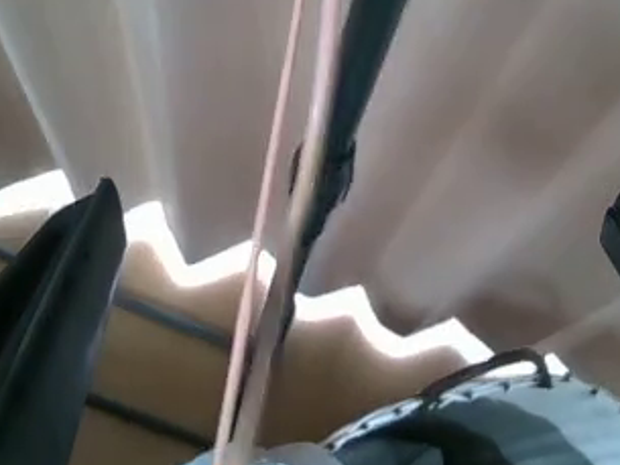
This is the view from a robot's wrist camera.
Input: between point column 9, row 224 and point column 261, row 98 which is further from camera
Output: point column 9, row 224
Input: In this picture, how far from the camera is point column 578, row 3? Answer in m. Round it. Digits only.
Output: 0.49
Input: How far apart are point column 261, row 98 and point column 564, row 51 in real space, point to point? Answer in m. Round it. Digits only.
Output: 0.31
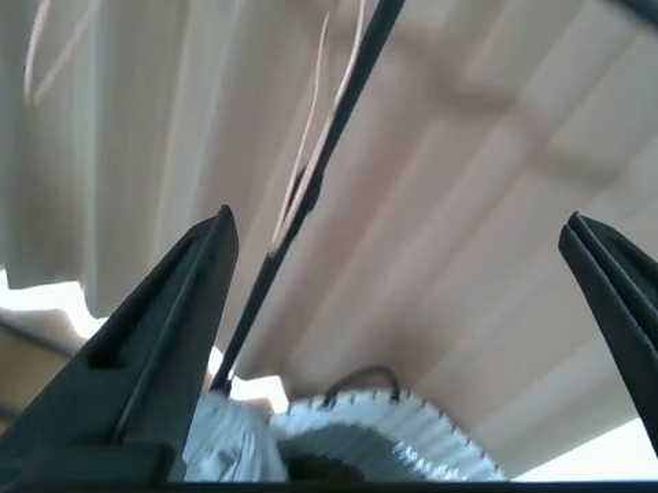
Input: between point column 87, row 240 and point column 128, row 76 which is further from camera
Output: point column 87, row 240
Input: In this picture, how far from the camera is point column 148, row 25? Answer in m. Round it. Digits only.
Output: 0.61
Input: How far apart are point column 128, row 76 and point column 325, row 327 in real space, point to point? Answer in m. Round it. Digits only.
Output: 0.63
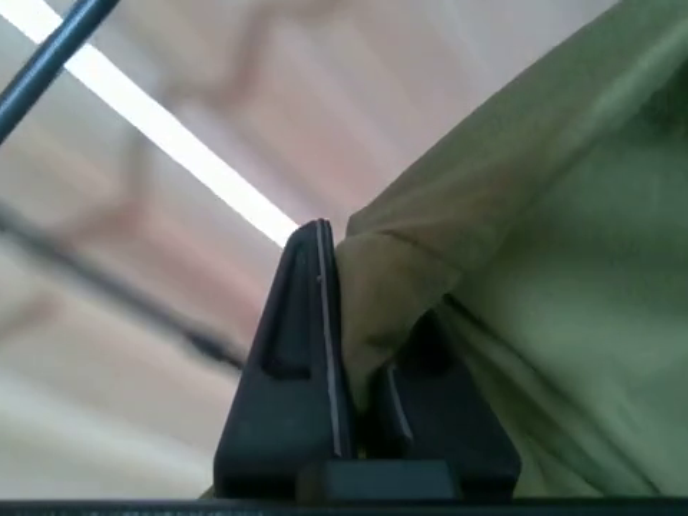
Input: between point column 72, row 98 and point column 231, row 207 which is further from camera
Output: point column 231, row 207
Input: In this picture, how far from the camera is point column 238, row 301? Answer in m. Round it. Digits only.
Output: 0.76
Input: How far apart are point column 0, row 313 and point column 9, row 363 in real space, point to point? Answer in m. Round it. Digits only.
Output: 0.07
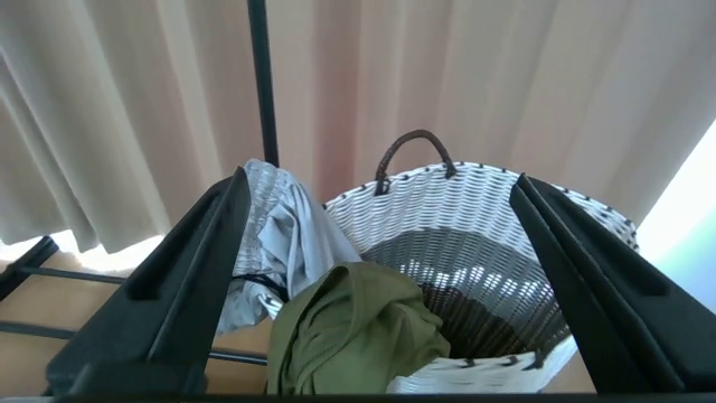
Input: between point column 392, row 230 and point column 43, row 165 which is further from camera
Output: point column 43, row 165
Input: In this picture, how far from the camera is point column 197, row 172? Answer in m. Round it. Digits only.
Output: 0.82
Input: How far apart are point column 406, row 24 and point column 647, row 52 in real space, point to point? Answer in m. Round it. Digits only.
Output: 0.41
